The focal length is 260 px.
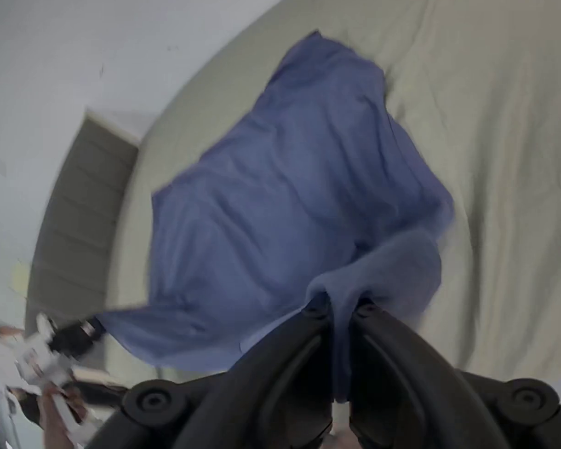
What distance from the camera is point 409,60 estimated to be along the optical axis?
29.0cm

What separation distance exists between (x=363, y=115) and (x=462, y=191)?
16.5cm

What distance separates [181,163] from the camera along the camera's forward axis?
0.701 meters

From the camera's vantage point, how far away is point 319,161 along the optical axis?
32.9cm

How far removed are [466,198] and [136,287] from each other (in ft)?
2.646

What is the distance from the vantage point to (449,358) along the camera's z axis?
17.7cm

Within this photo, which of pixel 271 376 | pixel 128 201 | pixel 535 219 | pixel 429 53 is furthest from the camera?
pixel 128 201

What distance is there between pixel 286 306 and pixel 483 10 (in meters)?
0.527

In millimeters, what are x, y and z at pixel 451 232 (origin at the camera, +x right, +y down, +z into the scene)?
(156, 12, 206)

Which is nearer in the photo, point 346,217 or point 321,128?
point 346,217

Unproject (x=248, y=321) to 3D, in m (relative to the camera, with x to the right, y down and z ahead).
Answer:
(-0.046, 0.129, 0.336)

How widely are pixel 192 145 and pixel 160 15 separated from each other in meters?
0.676

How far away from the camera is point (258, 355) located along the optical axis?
7.2cm

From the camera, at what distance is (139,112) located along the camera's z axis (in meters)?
1.204

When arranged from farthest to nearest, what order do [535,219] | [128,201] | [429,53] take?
[128,201]
[429,53]
[535,219]

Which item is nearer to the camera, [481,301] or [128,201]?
[481,301]

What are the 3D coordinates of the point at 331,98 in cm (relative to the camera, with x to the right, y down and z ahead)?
(7.1, -18.8, 35.3)

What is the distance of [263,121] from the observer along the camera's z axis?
1.494ft

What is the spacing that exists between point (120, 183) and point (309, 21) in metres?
1.136

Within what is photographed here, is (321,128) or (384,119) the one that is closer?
(384,119)

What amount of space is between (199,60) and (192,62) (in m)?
0.034

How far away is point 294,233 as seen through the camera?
32.6 cm

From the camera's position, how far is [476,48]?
0.221 metres
